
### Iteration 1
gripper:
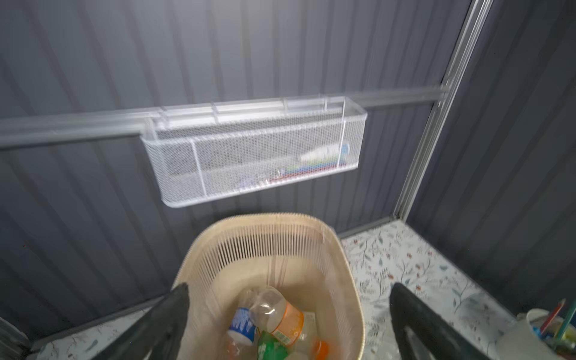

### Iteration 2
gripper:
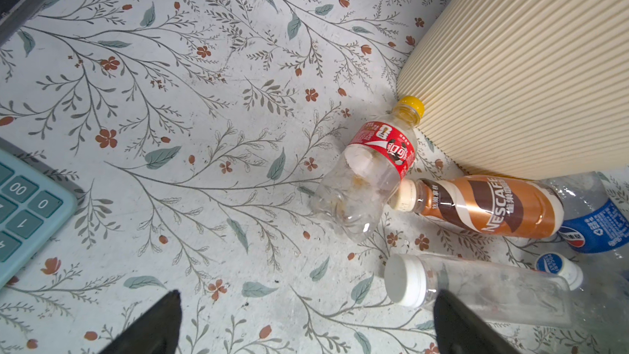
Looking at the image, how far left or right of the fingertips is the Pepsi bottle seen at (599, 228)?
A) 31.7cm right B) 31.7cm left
A
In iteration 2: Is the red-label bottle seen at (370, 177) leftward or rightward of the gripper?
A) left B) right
B
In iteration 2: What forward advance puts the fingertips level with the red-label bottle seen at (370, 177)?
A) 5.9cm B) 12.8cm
B
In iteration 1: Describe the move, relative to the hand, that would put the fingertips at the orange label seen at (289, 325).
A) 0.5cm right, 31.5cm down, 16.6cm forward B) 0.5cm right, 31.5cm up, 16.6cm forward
A
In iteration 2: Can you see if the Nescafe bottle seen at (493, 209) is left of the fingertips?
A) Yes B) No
B
